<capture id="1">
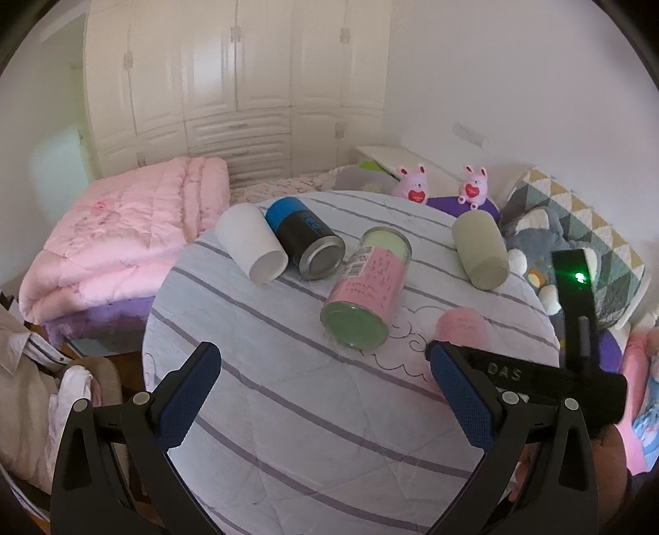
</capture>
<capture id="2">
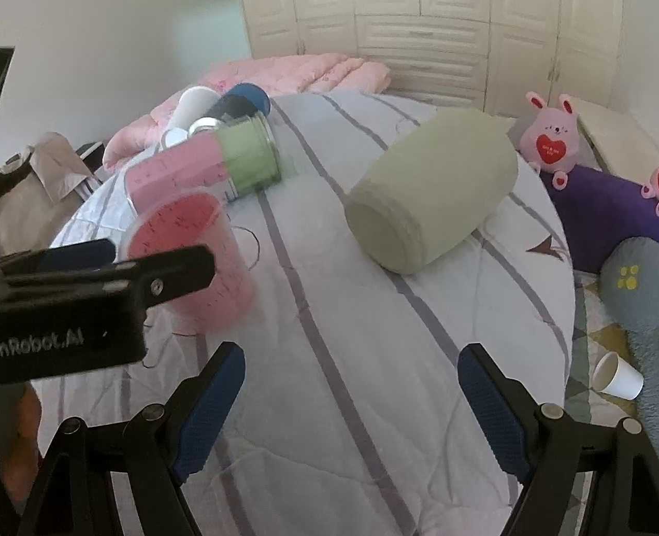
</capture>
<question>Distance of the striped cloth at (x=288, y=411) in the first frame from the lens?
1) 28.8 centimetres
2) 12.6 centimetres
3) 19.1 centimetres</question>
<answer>3)</answer>
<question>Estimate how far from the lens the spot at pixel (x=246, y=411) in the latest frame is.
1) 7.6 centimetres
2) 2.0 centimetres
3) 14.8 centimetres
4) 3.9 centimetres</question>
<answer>3)</answer>
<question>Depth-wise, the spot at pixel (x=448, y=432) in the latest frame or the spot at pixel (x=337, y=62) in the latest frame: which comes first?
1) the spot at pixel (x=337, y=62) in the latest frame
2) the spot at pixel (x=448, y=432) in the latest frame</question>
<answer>2)</answer>
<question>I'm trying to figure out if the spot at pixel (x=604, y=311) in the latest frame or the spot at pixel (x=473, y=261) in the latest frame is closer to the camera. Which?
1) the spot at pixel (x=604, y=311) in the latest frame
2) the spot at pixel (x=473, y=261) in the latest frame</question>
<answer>2)</answer>
